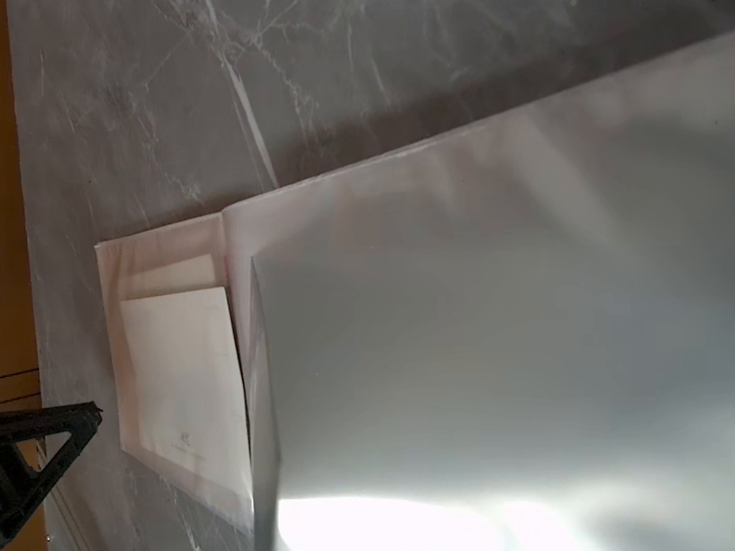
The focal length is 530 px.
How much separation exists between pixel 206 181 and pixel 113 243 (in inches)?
5.01

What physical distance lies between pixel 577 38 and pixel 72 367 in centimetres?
49.8

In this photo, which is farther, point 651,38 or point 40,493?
point 40,493

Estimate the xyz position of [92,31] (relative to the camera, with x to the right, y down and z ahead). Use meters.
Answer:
(-0.186, -0.153, 0.343)

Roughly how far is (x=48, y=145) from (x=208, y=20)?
0.289 m

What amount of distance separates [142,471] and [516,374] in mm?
339

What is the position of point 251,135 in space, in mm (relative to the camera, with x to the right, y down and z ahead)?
(-53, -57, 234)

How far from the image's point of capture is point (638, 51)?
0.445ft

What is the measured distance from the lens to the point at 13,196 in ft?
1.783

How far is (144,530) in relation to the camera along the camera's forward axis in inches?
15.49

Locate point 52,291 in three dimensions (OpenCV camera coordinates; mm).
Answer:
(-325, 14, 496)

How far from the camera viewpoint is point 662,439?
4.99 inches

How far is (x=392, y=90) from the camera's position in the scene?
7.15 inches

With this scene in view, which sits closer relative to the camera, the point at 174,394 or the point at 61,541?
the point at 174,394

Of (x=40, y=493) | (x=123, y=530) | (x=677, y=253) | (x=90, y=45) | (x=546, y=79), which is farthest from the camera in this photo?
(x=123, y=530)

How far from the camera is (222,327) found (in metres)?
0.237

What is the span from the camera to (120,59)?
1.038 feet

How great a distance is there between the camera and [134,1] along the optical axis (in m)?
0.295

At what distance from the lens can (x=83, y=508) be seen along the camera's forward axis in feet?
1.725

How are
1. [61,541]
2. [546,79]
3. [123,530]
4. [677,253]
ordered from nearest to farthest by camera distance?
[677,253] < [546,79] < [123,530] < [61,541]

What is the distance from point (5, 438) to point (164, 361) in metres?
0.104

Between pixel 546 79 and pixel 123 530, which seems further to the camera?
pixel 123 530
